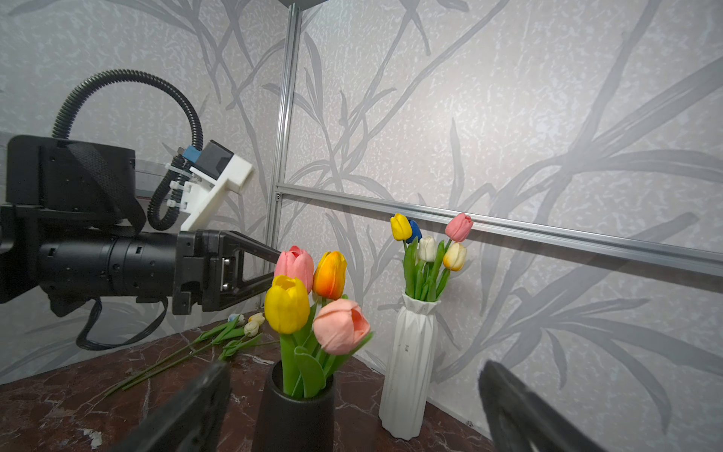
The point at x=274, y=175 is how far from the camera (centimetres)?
about 89.2 cm
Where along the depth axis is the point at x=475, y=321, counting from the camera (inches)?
about 21.7 in
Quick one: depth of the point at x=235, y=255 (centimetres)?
about 23.9 cm
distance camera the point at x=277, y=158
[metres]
about 0.886 m
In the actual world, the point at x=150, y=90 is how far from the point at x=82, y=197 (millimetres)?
about 555 mm
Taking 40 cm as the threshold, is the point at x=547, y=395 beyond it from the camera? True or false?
true
